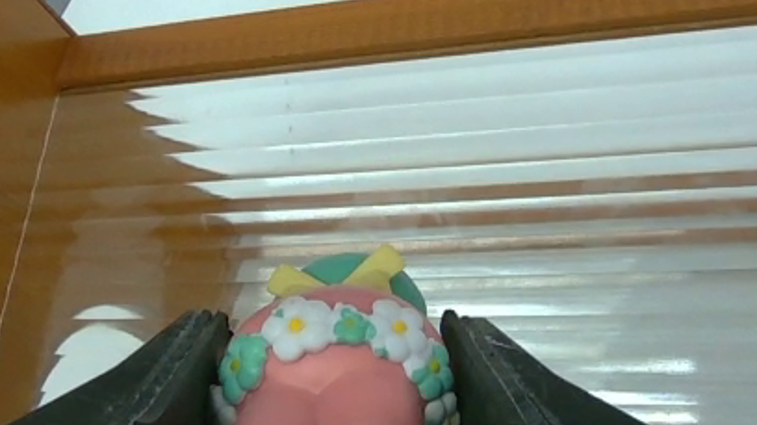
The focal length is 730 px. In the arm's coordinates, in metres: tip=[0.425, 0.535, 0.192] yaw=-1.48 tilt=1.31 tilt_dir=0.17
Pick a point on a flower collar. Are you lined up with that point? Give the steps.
Flower collar: at (353, 327)
Going straight down, the gripper lands at: (325, 300)
Error right in the image ≈ 0.013 m
Error up in the image ≈ -0.014 m
Image right, in the arm's axes = (cos(yaw), sin(yaw)) = (cos(-1.48), sin(-1.48)) = (0.091, -0.996)
Image up, in the arm's axes = (-sin(yaw), cos(yaw)) = (0.996, 0.091)
Move = error right × image right + error up × image up = 0.013 × (0.091, -0.996) + (-0.014) × (0.996, 0.091) = (-0.013, -0.014) m
Goal = tip + move = (0.425, 0.535) + (-0.013, -0.014) = (0.412, 0.521) m
Distance to move = √((-0.013)² + (-0.014)²) = 0.019 m
Lined up (within 0.02 m)? 0.019 < 0.02, so yes
